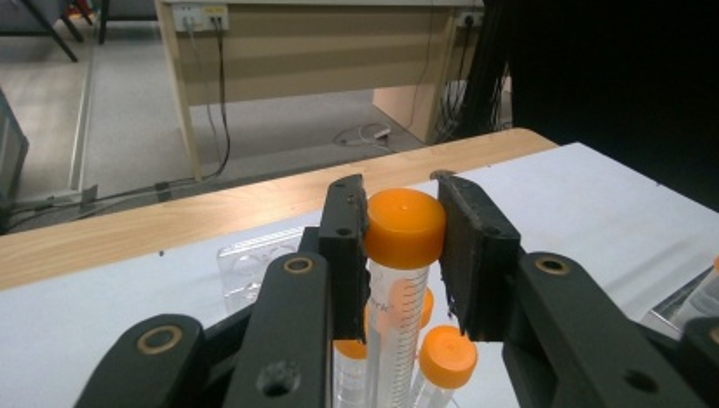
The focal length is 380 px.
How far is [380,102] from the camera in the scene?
89.09 inches

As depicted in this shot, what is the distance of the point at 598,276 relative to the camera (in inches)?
13.86

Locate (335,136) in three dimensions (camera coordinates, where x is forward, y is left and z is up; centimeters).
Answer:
(198.1, 12.7, 35.1)

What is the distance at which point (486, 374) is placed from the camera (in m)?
0.264

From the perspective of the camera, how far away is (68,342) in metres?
0.258

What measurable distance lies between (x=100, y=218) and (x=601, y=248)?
518 mm

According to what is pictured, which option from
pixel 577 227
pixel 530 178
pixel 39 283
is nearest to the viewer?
pixel 39 283

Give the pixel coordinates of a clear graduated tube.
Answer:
(403, 232)

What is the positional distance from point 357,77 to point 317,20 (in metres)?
0.291

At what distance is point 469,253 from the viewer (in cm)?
8.1

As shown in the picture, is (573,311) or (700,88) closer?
(573,311)

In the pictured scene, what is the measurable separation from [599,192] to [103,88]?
2.710 m

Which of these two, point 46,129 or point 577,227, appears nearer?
point 577,227

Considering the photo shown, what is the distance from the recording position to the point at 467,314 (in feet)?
0.270

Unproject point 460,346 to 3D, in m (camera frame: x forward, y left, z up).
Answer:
(0.142, -0.038, -0.054)

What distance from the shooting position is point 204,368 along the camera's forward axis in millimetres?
60

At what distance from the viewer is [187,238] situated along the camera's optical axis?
1.235 ft

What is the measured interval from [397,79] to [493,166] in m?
1.284
